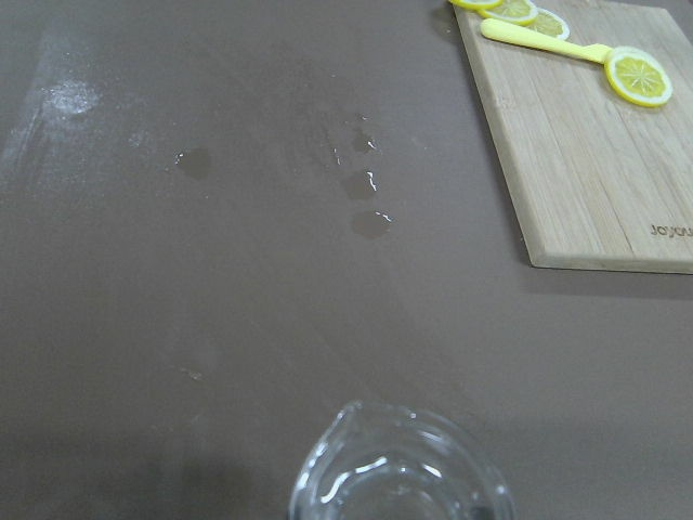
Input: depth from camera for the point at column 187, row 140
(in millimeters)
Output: Roughly 339 millimeters.
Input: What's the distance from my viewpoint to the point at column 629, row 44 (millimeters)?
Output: Roughly 476 millimeters.
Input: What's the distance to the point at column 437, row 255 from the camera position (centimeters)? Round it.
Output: Roughly 32 centimeters.
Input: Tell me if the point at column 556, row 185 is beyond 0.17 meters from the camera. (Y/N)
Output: Y.
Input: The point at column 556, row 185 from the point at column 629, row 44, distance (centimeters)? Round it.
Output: Roughly 23 centimeters.
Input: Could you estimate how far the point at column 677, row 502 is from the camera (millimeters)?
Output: Roughly 255 millimeters.
